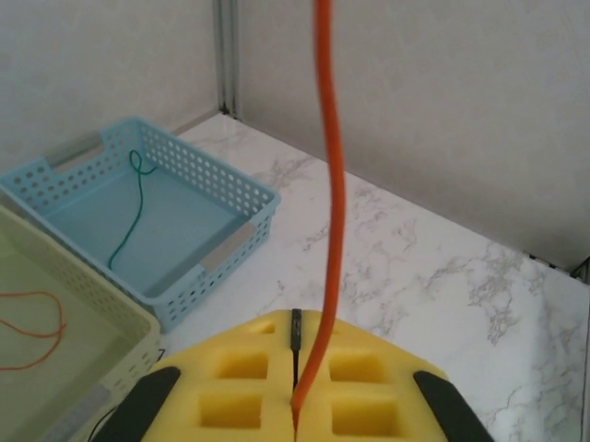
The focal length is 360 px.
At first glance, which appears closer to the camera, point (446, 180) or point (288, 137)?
point (446, 180)

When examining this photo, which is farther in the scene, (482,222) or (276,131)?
(276,131)

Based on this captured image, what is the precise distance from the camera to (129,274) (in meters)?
0.444

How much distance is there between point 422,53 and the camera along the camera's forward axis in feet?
1.737

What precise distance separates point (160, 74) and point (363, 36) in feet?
1.143

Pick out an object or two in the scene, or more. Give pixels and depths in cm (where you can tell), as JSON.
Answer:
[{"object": "green cable", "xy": [141, 201]}, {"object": "yellow-green basket", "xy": [92, 368], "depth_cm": 36.3}, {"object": "black connector", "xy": [296, 330], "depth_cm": 7.9}, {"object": "orange cable", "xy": [337, 184]}, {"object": "blue basket", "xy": [212, 184], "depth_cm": 52.6}]

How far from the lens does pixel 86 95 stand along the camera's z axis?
1.730 feet

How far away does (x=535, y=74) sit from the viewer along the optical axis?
0.467 meters

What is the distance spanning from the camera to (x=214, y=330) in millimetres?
410

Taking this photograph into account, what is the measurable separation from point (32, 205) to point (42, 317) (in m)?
0.163

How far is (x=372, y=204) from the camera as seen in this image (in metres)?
0.589

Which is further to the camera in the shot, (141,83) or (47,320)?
(141,83)

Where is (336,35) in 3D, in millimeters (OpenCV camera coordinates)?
(70, -304, 588)

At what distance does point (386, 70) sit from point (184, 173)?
14.14 inches

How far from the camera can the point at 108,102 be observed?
0.564 meters

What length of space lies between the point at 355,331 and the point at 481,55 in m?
0.540

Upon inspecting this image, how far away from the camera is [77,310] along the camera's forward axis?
0.404 meters

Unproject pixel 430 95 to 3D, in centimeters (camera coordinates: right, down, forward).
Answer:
(21.3, -19.5, 55.7)
